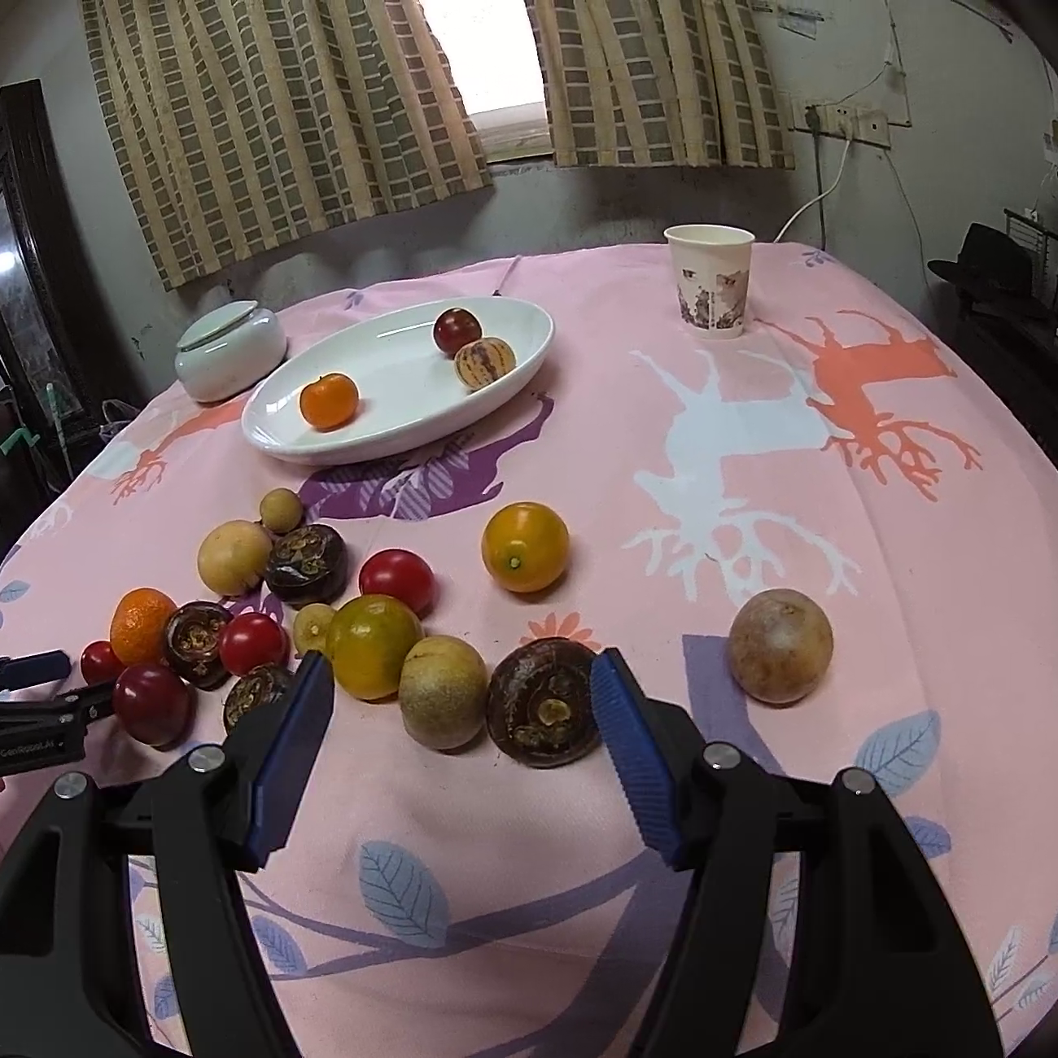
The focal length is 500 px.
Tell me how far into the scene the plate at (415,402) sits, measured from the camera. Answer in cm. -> 36.5 centimeters
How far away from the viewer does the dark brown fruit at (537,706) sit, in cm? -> 14.8 centimeters
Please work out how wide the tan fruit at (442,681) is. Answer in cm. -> 2.8 centimeters
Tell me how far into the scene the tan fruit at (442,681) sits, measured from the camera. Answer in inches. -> 6.0 inches
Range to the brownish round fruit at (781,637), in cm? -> 13.9 centimeters
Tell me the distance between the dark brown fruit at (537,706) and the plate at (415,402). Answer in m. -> 0.271 meters
